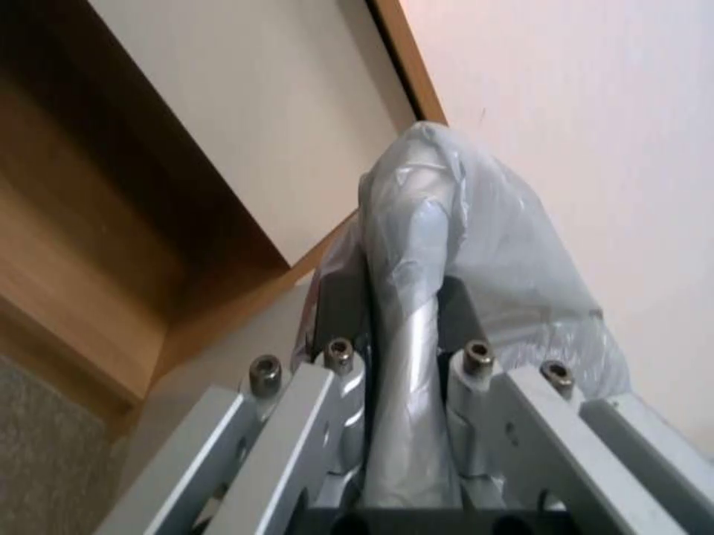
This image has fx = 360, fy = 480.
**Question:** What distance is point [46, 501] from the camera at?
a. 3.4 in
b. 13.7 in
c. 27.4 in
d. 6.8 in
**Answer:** b

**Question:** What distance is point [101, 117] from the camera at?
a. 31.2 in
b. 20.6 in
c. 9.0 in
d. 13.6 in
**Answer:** b

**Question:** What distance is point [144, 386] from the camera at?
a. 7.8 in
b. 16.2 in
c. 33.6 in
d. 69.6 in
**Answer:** b

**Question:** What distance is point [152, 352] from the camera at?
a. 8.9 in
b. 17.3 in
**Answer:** b

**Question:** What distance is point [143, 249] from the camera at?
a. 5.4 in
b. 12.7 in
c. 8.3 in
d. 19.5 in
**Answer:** d

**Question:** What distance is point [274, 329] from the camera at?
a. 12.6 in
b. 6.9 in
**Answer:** a

